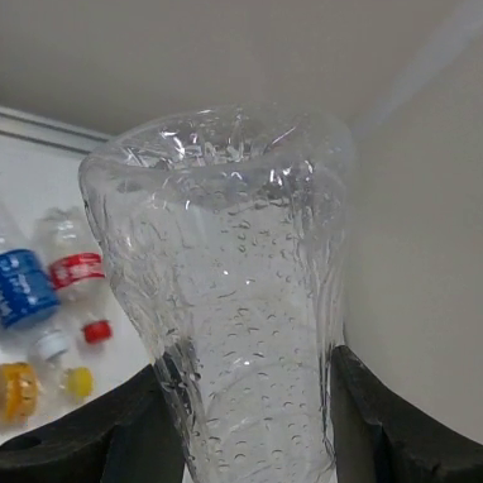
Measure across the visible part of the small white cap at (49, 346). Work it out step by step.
True span ≈ 3.6 cm
Edge pixels: (34, 354), (66, 338)
Span in pixels = √((66 − 34)² + (354 − 338)²) = 36 px
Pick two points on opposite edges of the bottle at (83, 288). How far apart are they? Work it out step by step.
True span ≈ 16.6 cm
Edge pixels: (52, 209), (104, 341)
Span in pixels = √((104 − 52)² + (341 − 209)²) = 142 px
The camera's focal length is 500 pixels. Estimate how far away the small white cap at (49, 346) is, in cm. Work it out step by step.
Depth = focal length × true span ÷ span in pixels = 500 × 3.6 ÷ 36 = 50.0 cm
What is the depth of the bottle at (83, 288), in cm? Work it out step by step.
Depth = focal length × true span ÷ span in pixels = 500 × 16.6 ÷ 142 = 58.5 cm
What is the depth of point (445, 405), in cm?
63.8
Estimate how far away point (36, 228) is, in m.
0.595
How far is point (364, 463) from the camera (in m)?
0.086
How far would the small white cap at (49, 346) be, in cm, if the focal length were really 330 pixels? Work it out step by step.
Depth = focal length × true span ÷ span in pixels = 330 × 3.6 ÷ 36 = 33.0 cm
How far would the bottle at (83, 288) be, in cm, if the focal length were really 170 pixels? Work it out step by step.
Depth = focal length × true span ÷ span in pixels = 170 × 16.6 ÷ 142 = 19.9 cm
